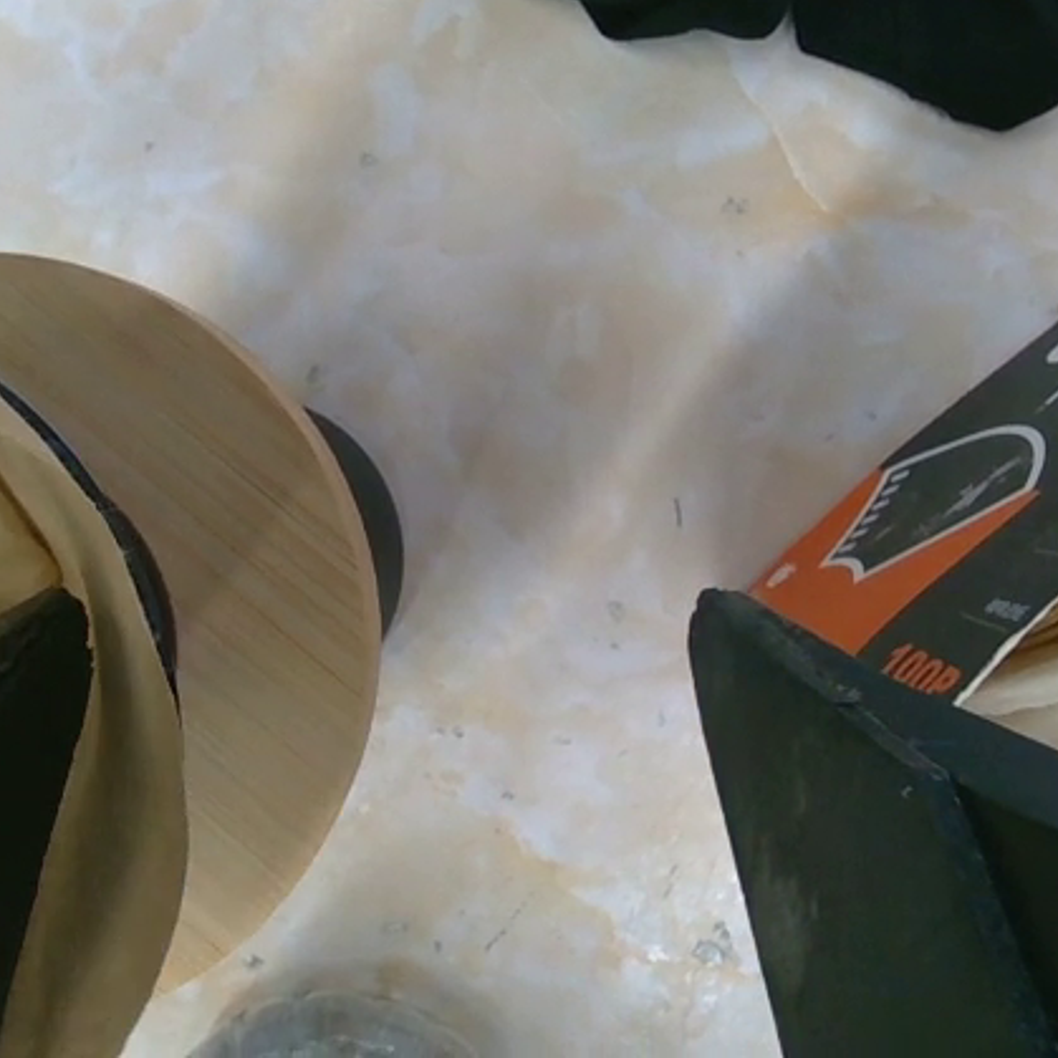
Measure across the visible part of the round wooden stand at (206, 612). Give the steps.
True size ~ 9.7 cm
Edges: (70, 263), (307, 867)
Size in pixels = sqrt((307 - 70)**2 + (867 - 263)**2) = 649 px
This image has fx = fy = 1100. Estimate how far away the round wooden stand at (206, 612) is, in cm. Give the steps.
Distance = focal length * true size / size in pixels = 1100 * 9.7 / 649 = 16.4 cm
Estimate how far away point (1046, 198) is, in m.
0.283
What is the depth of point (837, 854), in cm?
10.1
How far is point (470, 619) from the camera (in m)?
0.302
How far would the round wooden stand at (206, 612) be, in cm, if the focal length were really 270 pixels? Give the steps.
Distance = focal length * true size / size in pixels = 270 * 9.7 / 649 = 4.0 cm
